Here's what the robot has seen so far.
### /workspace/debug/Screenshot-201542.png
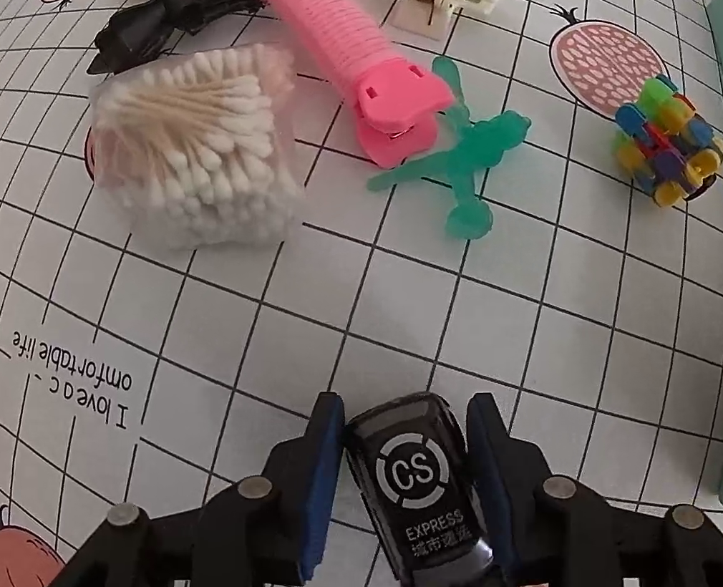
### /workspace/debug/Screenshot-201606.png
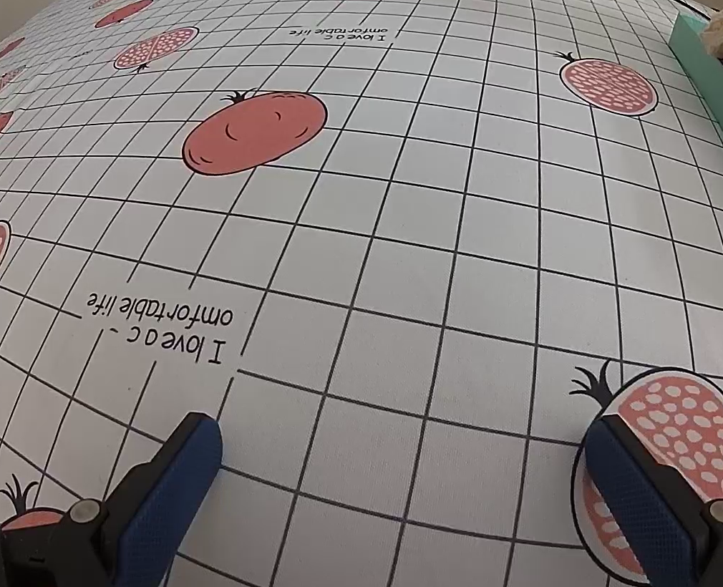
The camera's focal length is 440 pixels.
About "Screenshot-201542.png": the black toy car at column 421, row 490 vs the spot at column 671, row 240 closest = the black toy car at column 421, row 490
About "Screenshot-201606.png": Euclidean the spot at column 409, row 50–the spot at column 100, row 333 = 8.6 inches
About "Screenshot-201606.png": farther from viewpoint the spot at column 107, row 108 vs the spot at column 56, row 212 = the spot at column 107, row 108
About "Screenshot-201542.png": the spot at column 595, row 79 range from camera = 6.2 inches
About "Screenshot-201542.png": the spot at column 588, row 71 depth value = 6.3 inches
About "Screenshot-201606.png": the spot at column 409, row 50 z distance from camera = 9.1 inches
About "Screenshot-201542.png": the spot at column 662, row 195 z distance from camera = 5.1 inches
